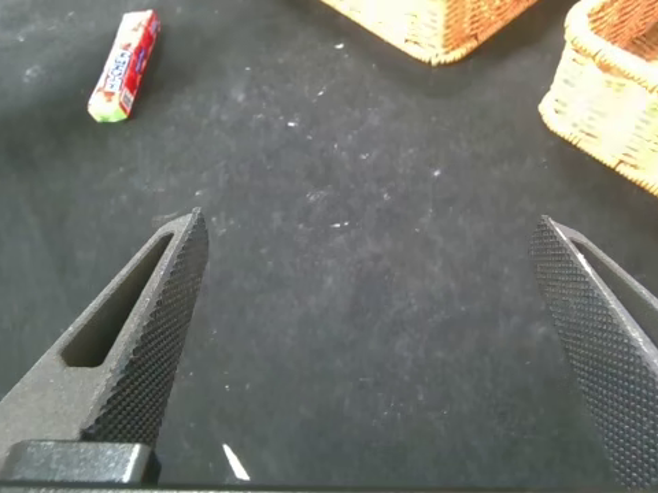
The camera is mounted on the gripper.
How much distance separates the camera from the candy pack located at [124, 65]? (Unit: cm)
38.2
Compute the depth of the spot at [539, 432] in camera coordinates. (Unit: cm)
20.6
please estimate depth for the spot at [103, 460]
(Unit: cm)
6.5
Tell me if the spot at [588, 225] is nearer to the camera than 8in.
No.
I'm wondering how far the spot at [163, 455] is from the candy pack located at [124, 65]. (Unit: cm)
31.6
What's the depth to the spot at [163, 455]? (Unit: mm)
232
